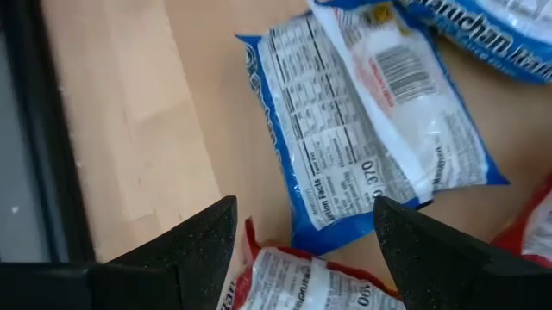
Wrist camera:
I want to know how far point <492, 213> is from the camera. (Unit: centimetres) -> 15.5 cm.
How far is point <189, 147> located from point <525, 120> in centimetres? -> 20.7 cm.
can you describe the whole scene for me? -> a few shiny food packets, some blue and some red, are lying on a light wooden surface with their printed labels showing. two black gripper fingers reach in from the bottom edge, and there's a dark-edged grey object along the left side.
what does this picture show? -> it shows a black gripper over several blue and red food packets on a light brown wooden surface.
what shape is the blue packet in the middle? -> it's roughly rectangular.
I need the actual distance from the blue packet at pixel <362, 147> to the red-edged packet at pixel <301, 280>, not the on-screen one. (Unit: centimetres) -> 7.3 cm.
